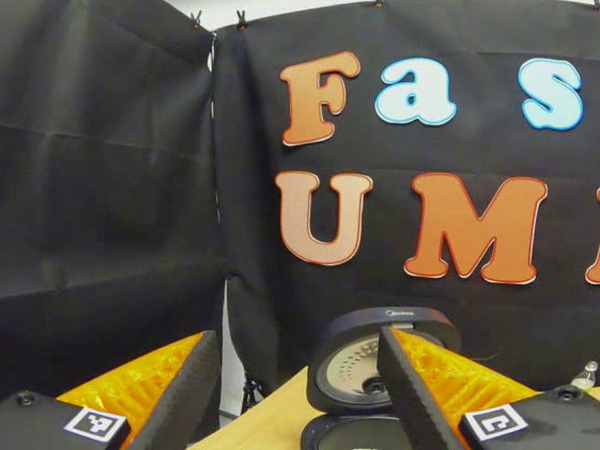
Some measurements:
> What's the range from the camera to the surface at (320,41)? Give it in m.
1.000 meters
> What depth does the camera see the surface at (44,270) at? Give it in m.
0.610 meters
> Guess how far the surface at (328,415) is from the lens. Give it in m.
0.504 meters
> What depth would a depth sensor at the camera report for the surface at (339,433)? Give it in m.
0.460 meters
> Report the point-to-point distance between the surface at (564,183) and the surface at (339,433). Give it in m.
0.839 meters
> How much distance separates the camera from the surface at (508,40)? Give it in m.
0.728 meters
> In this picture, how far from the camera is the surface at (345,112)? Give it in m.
0.978 meters
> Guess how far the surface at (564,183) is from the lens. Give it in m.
0.702 meters
